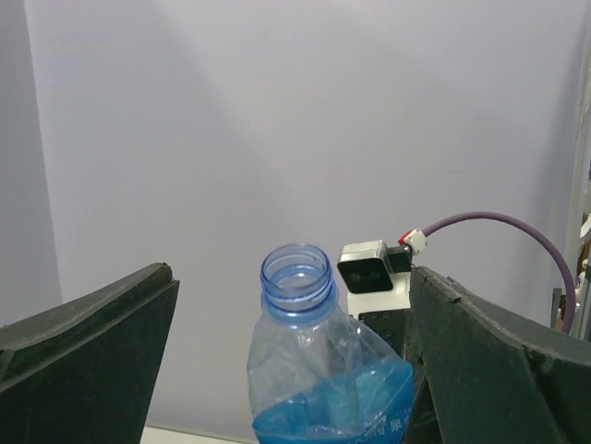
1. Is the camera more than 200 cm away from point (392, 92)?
no
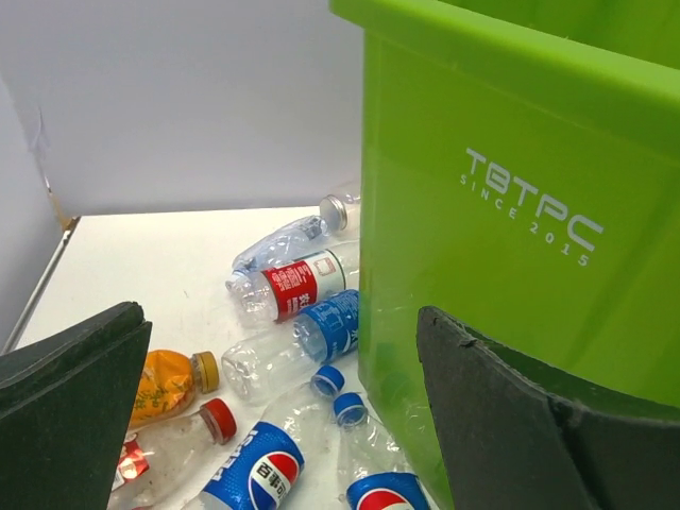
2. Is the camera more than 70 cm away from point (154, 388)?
no
